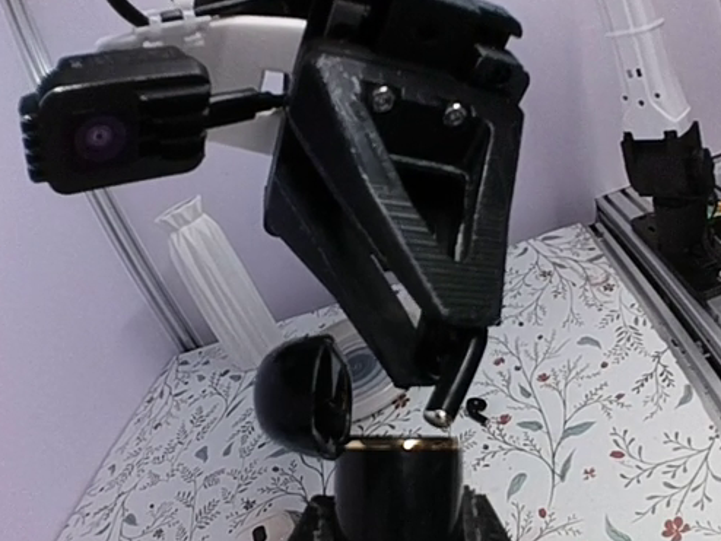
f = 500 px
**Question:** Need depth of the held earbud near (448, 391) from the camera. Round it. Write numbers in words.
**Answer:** nine centimetres

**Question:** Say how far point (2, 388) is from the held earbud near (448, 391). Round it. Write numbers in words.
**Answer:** sixty-three centimetres

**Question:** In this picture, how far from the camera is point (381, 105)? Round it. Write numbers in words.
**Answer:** twelve centimetres

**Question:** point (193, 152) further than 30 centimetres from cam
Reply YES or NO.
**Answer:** NO

